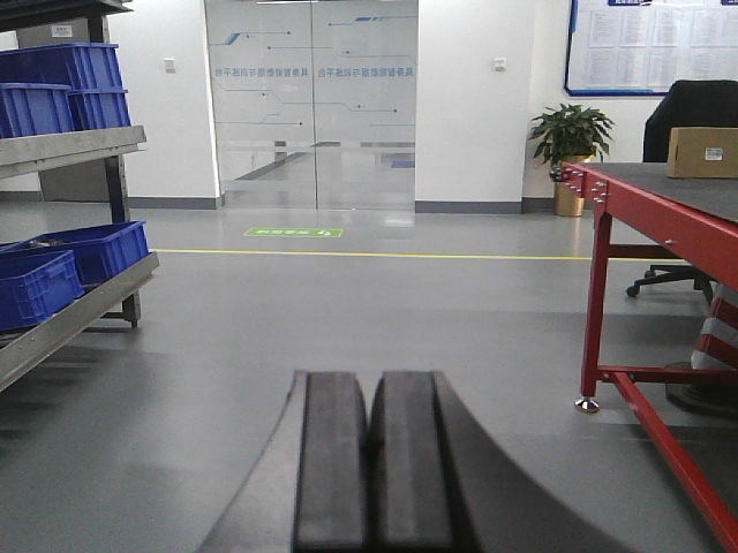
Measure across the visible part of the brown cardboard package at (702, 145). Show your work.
Actual size ≈ 15.1 cm
Edges: (702, 176), (703, 126)
Size in pixels = √((703 − 702)² + (176 − 126)²) = 50 px
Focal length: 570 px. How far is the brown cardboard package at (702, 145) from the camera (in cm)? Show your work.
Distance = focal length × actual size ÷ size in pixels = 570 × 15.1 ÷ 50 = 172.1 cm
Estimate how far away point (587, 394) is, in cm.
188.0
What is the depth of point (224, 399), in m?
1.940
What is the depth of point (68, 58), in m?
1.897
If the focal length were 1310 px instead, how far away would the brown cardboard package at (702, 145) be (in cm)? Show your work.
Distance = focal length × actual size ÷ size in pixels = 1310 × 15.1 ÷ 50 = 395.6 cm
